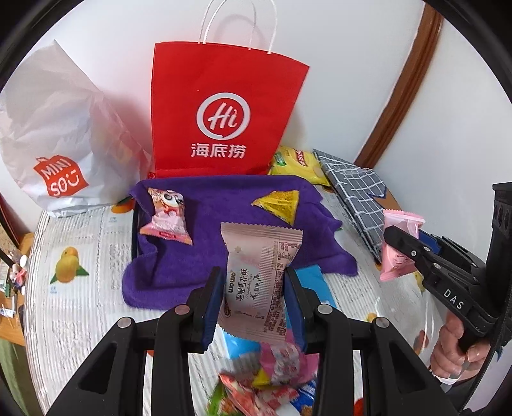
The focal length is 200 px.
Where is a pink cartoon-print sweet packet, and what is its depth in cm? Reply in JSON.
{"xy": [168, 216], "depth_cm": 26.7}
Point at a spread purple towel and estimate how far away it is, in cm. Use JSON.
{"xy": [224, 208], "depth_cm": 35.7}
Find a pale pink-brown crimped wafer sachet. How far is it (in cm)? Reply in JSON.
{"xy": [259, 275], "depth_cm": 11.7}
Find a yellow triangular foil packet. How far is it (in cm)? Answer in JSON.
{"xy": [282, 205], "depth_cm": 35.0}
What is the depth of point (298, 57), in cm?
30.3
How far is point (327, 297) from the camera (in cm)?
23.3
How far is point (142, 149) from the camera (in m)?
0.325
